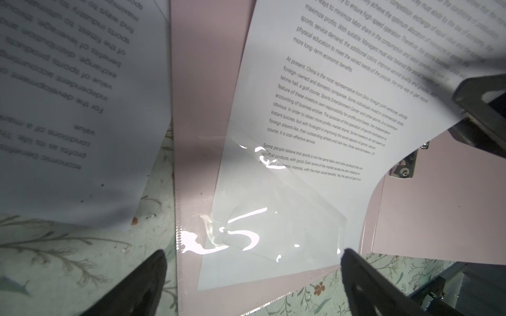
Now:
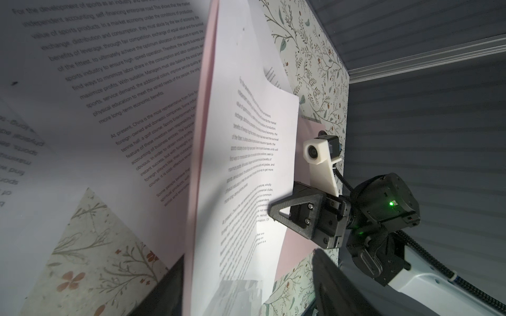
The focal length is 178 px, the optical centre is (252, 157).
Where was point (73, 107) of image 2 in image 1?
out of view
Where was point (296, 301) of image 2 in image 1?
[405, 277]
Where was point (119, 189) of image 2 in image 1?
[222, 76]
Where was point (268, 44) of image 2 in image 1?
out of view
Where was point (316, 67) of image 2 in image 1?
out of view
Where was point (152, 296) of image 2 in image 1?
on the gripper
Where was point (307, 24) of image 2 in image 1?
out of view
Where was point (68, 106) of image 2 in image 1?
out of view
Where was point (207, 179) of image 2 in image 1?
moved
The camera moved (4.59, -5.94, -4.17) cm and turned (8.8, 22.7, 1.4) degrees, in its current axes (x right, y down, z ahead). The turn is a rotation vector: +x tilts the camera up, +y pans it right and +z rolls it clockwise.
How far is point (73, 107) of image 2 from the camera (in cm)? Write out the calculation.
Same point in image 1: out of view, so can't triangulate
Depth: about 13.0 cm
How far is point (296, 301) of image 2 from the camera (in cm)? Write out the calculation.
Same point in image 1: (405, 277)
Lens distortion: small, but non-square pixels can throw off triangulation
Depth: about 42.9 cm
